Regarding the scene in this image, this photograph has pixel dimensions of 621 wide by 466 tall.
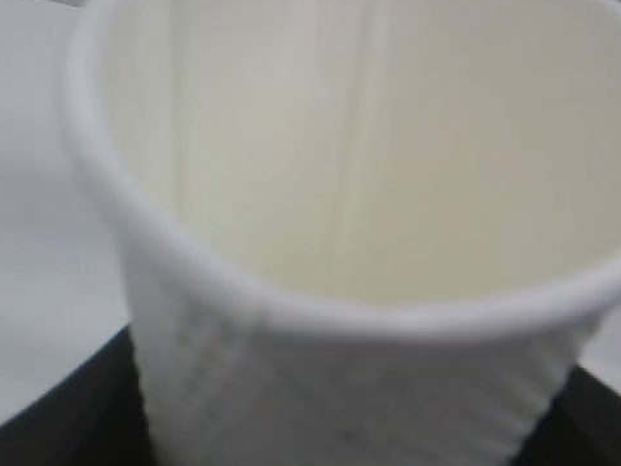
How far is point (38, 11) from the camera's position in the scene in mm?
457

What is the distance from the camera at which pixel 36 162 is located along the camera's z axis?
331 mm

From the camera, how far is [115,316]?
0.27 meters

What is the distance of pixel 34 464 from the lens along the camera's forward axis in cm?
7.3

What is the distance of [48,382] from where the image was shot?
0.787ft

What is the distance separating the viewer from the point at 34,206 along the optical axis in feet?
1.00

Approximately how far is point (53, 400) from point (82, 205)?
0.24 m

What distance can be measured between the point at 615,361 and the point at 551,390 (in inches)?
9.01

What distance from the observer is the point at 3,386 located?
0.24 m

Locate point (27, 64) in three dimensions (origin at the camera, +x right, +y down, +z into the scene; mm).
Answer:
(-179, -107, 401)

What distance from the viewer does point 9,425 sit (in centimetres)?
8.2

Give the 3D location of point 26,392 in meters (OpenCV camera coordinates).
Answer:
(-0.102, 0.057, 0.235)

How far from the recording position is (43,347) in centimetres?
25.0

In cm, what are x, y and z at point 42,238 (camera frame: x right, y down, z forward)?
(-12.2, 0.2, 29.2)
